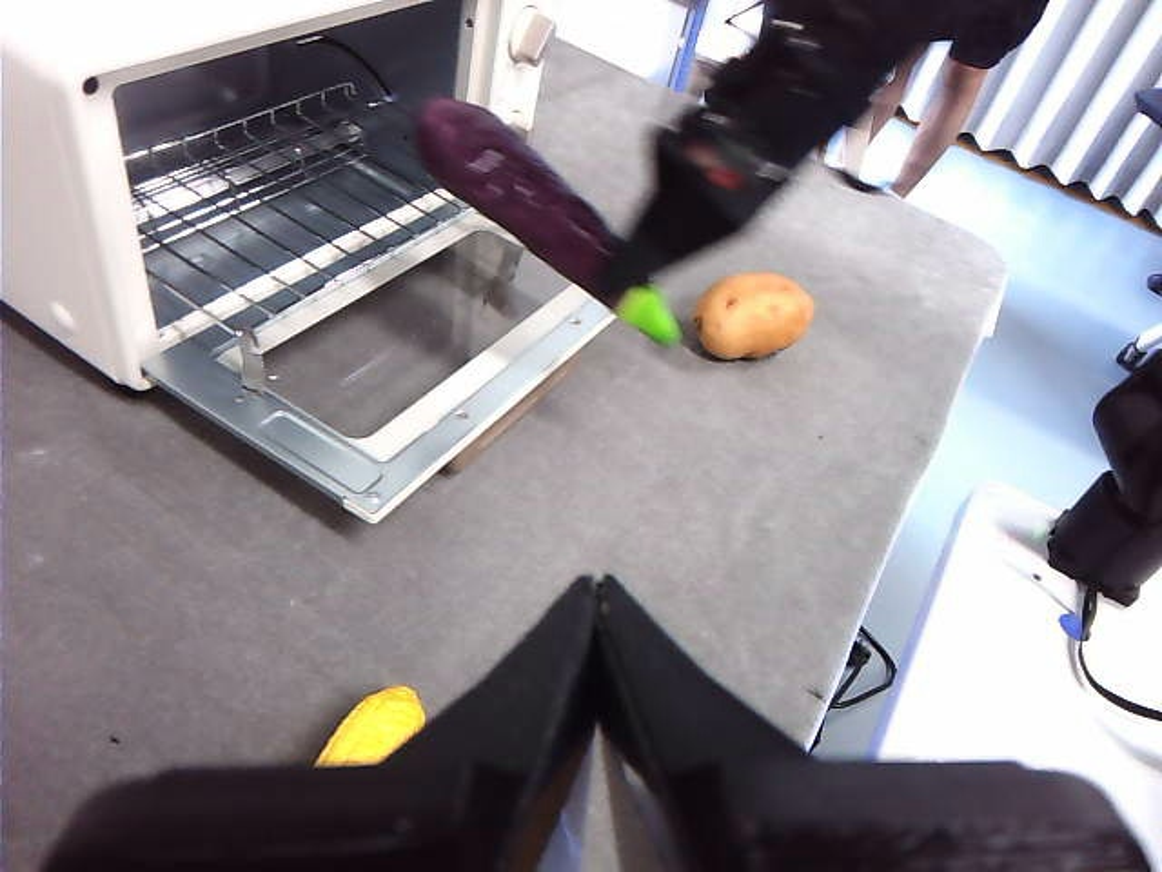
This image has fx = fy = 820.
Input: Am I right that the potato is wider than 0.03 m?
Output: yes
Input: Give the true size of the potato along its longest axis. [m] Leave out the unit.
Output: 0.090
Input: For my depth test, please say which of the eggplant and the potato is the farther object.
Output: potato
